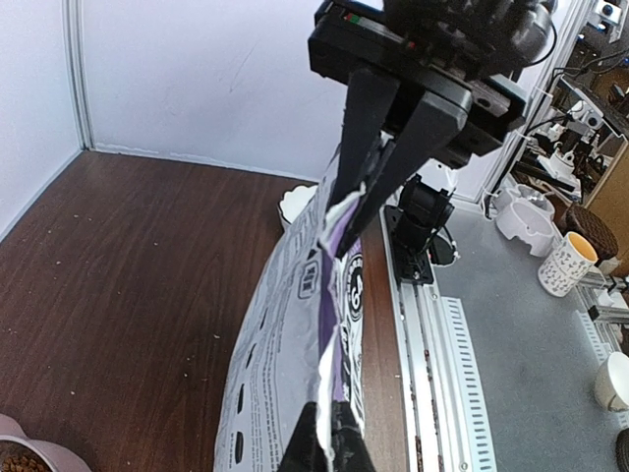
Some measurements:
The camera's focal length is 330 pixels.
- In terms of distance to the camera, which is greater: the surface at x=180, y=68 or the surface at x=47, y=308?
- the surface at x=180, y=68
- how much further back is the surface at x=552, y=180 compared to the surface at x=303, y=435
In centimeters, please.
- 99.3 cm
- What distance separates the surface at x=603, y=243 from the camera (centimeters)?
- 110.4 cm
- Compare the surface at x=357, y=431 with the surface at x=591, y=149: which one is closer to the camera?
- the surface at x=357, y=431
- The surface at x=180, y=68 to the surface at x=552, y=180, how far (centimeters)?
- 129.4 cm
